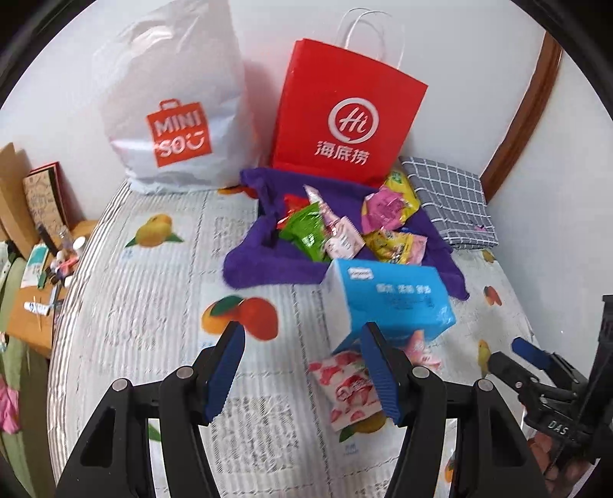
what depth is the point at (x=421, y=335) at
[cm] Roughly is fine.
Maybe 23 cm.
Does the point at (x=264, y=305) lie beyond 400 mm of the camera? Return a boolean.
false
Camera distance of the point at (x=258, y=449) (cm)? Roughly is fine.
Around 16 cm.
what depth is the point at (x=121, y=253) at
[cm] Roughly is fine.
Close to 25 cm.
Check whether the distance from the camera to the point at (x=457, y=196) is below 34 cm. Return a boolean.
false
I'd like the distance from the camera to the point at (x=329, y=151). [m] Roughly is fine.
Depth: 0.37 m.
